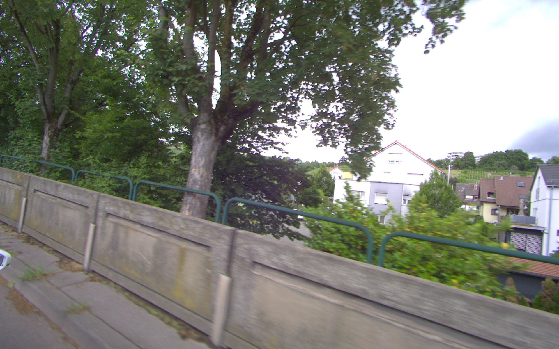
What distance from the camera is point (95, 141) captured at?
845 cm

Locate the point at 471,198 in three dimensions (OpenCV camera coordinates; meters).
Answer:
(52.93, 4.32, 79.66)

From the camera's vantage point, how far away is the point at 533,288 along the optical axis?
1467 cm

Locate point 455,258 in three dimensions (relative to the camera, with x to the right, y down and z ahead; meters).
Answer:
(2.73, 1.15, 4.49)

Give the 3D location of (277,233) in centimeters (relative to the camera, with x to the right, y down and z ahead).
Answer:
(-12, 168, 975)

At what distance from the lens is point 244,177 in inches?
422

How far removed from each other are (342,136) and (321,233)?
318 cm

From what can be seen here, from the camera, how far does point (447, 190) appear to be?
3019cm

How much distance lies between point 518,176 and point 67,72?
249 feet

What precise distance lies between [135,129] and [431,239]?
8843 mm

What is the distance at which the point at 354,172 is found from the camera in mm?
5892

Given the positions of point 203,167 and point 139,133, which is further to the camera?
point 139,133

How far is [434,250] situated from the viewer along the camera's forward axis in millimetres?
4307

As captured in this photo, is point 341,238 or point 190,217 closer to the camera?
point 341,238

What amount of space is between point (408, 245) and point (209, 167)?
14.5 ft

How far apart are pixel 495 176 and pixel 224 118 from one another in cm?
7304

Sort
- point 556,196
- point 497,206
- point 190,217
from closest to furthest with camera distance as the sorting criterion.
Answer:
point 190,217 → point 556,196 → point 497,206

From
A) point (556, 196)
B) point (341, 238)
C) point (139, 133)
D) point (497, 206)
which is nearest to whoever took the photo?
point (341, 238)

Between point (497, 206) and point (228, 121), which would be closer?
point (228, 121)

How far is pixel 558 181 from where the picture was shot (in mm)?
24019

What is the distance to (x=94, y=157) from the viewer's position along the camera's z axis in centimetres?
958

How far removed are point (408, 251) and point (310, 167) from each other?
7.63 meters

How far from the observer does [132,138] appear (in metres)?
8.80
